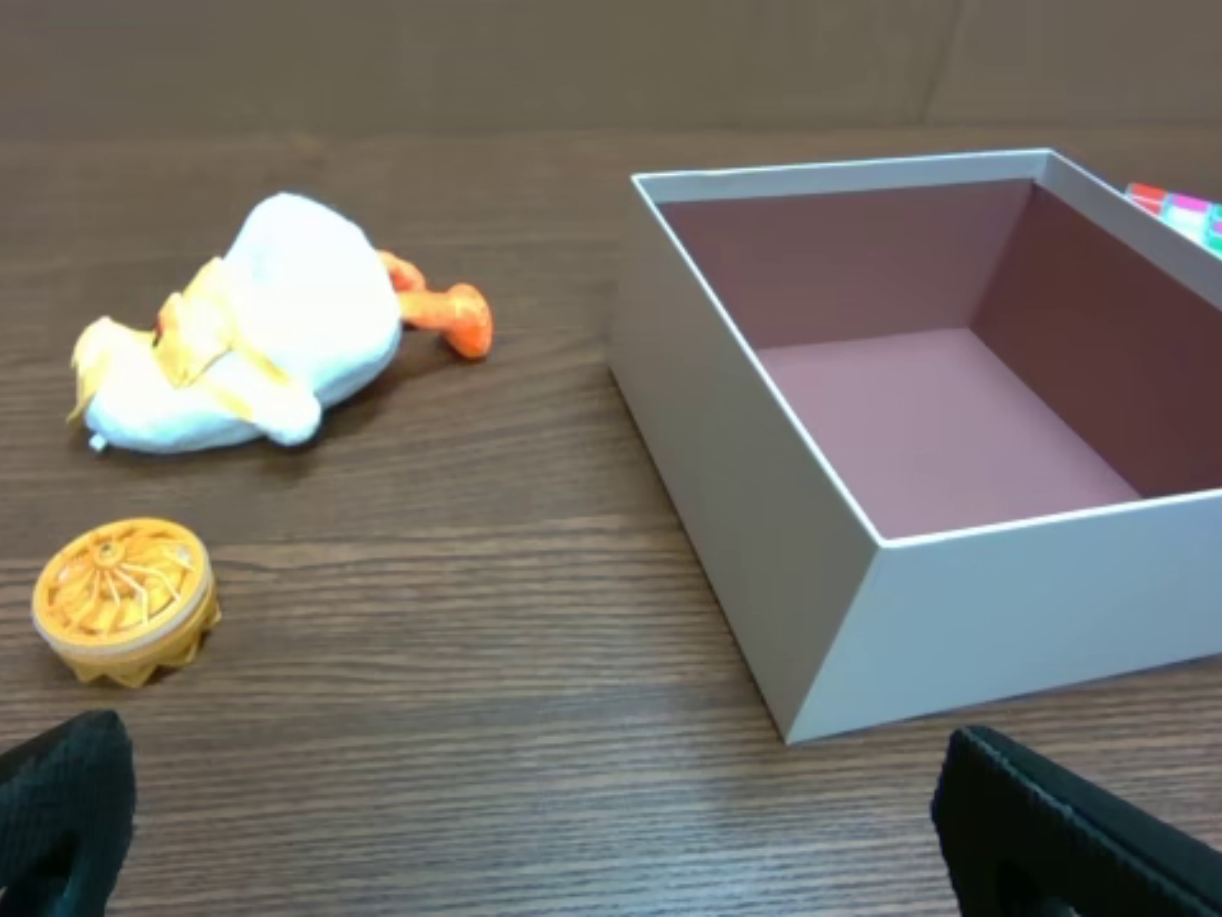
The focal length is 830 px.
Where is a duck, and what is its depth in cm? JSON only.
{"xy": [268, 342], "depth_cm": 30.2}
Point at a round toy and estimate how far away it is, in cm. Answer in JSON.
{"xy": [126, 610], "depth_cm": 24.4}
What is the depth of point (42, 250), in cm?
44.0
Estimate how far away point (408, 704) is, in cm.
25.2
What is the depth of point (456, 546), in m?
0.299
